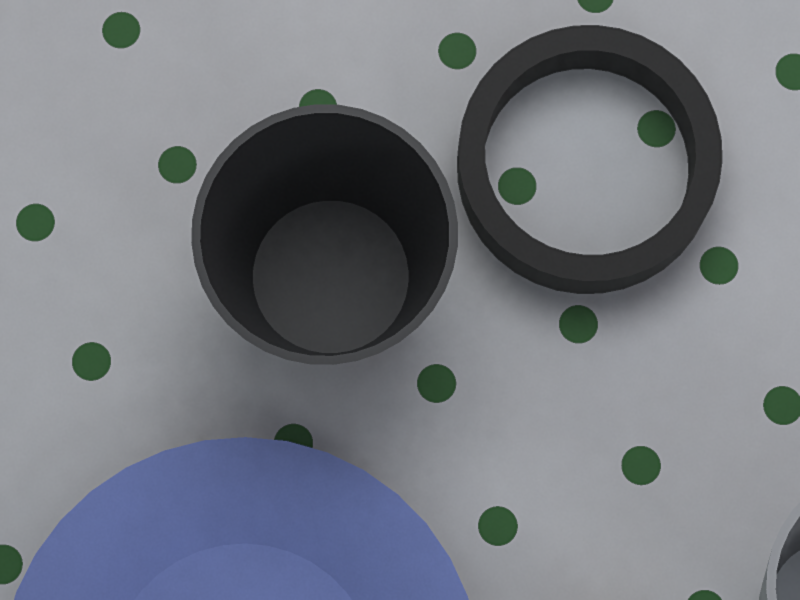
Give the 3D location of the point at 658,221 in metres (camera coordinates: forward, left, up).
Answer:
(0.899, -0.095, 0.029)

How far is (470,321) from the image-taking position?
35.11 inches

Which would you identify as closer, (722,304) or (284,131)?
(284,131)

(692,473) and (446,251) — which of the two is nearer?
(446,251)

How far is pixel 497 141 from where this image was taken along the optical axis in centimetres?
90.5

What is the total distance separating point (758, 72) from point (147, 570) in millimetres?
290

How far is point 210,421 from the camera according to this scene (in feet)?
2.902

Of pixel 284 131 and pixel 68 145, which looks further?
pixel 68 145

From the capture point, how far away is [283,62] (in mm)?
910

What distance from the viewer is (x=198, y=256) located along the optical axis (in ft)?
2.685

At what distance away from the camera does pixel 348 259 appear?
2.926 feet

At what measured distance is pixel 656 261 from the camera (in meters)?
0.871

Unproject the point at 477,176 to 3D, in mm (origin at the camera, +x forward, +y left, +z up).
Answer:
(877, -28, 44)

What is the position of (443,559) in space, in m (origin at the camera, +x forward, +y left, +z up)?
(0.860, -0.015, -0.091)

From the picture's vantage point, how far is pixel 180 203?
90.0 centimetres

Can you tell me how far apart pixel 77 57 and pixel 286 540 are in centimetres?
19.8

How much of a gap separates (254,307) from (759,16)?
0.719ft

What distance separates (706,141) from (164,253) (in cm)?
20.2

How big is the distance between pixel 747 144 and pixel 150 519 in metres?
0.259

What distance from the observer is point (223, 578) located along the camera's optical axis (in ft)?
2.853

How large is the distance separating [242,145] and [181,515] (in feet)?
0.451
